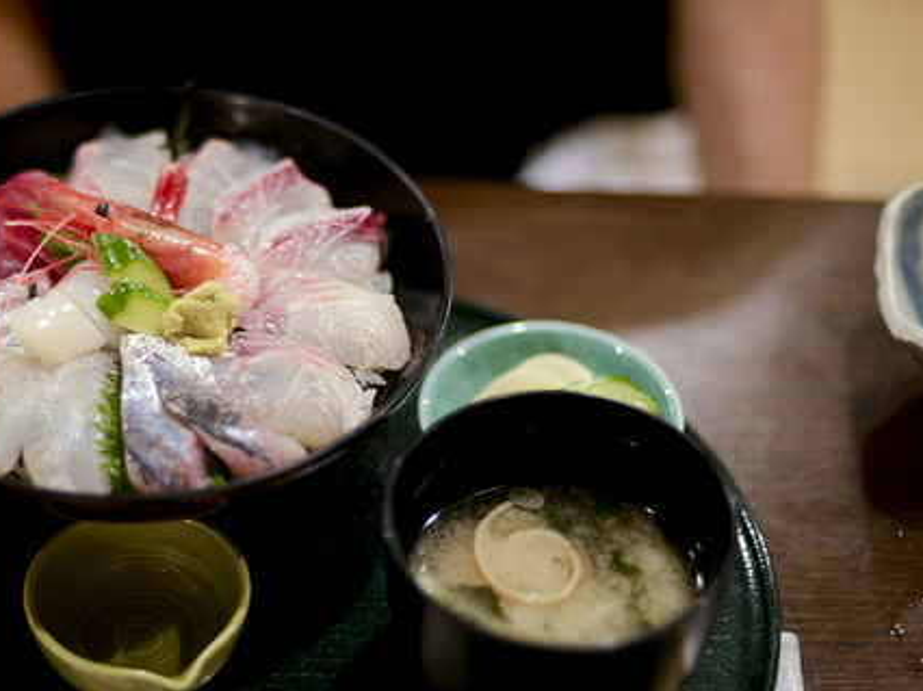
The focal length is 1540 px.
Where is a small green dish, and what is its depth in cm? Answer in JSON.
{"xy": [529, 343], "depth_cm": 49.5}
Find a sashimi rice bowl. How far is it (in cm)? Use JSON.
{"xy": [139, 297], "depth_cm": 42.9}
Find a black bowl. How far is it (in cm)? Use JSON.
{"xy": [191, 124], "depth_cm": 50.6}
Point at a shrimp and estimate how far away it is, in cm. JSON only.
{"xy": [92, 213], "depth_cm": 45.8}
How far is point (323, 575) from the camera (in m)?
0.456
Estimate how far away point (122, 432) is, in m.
0.410
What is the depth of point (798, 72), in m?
0.660
